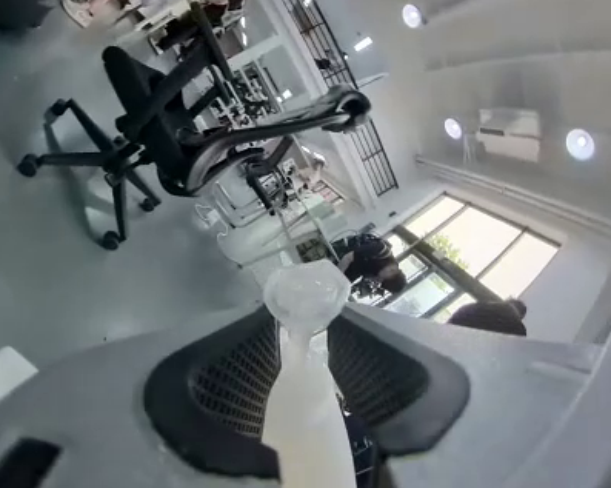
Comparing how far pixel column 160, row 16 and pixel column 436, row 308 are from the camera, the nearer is pixel column 160, row 16.
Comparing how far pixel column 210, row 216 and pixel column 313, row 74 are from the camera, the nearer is pixel column 210, row 216.
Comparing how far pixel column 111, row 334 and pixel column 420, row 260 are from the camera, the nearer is pixel column 111, row 334.
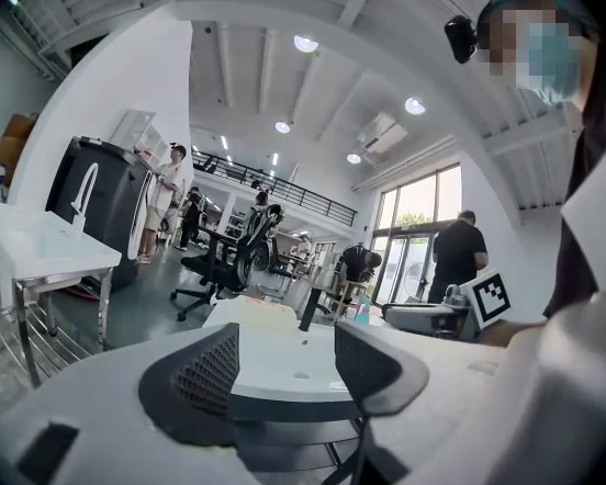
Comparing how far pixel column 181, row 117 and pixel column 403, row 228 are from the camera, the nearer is pixel column 181, row 117.
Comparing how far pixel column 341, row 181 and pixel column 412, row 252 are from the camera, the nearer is pixel column 412, row 252.
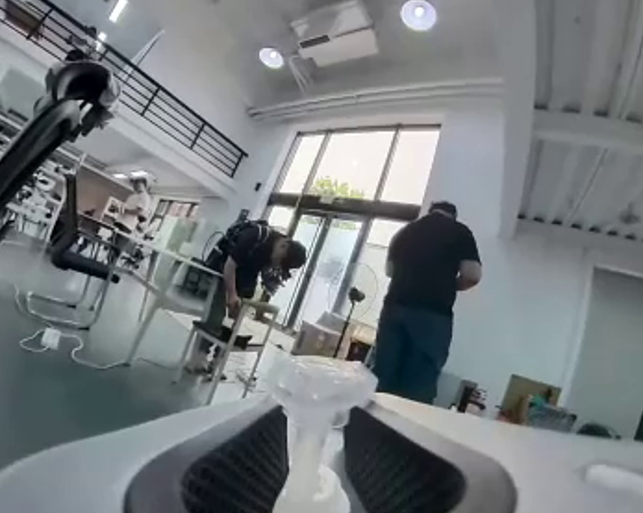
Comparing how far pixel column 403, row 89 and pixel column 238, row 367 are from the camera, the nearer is pixel column 238, row 367.
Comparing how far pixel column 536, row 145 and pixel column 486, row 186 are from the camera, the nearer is pixel column 536, row 145.
